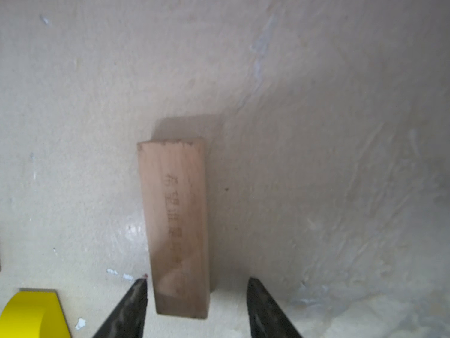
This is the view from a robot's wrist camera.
<question>In image pixels, stepping by dx = x of the yellow block near x=32, y=323 minus x of the tan plank near x=174, y=215 moves you which way, left or right?</question>
<answer>left</answer>
<question>After a left-right flip of the picture, where would the tan plank near x=174, y=215 sit relative to the yellow block near x=32, y=323: left or right?</question>
<answer>left</answer>
<question>Suppose the image is a map with north at the top. Is the yellow block near x=32, y=323 north of the tan plank near x=174, y=215?</question>
<answer>no</answer>
